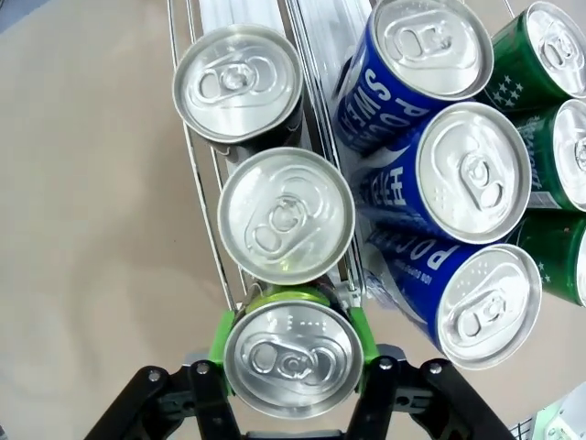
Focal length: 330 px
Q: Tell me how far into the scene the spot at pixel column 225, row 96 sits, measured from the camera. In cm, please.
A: 12.1 centimetres
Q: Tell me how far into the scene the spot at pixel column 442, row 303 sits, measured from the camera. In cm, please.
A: 10.6 centimetres
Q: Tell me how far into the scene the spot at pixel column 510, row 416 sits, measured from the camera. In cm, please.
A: 26.8 centimetres
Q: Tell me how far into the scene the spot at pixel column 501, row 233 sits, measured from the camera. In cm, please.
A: 10.6 centimetres
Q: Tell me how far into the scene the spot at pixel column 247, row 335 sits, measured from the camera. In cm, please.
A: 10.7 centimetres
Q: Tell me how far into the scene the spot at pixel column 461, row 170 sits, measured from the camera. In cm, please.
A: 10.5 centimetres
